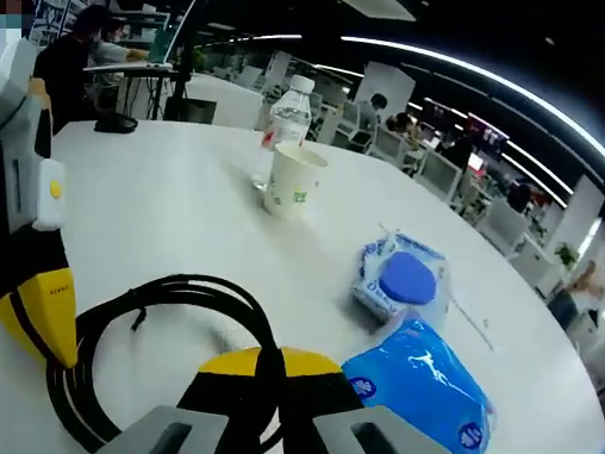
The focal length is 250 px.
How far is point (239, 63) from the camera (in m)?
4.596
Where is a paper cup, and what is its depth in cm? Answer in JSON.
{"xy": [297, 167], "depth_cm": 28.5}
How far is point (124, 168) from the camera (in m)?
0.325
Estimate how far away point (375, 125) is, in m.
3.214
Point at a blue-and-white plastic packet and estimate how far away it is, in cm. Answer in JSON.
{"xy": [411, 374], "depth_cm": 11.4}
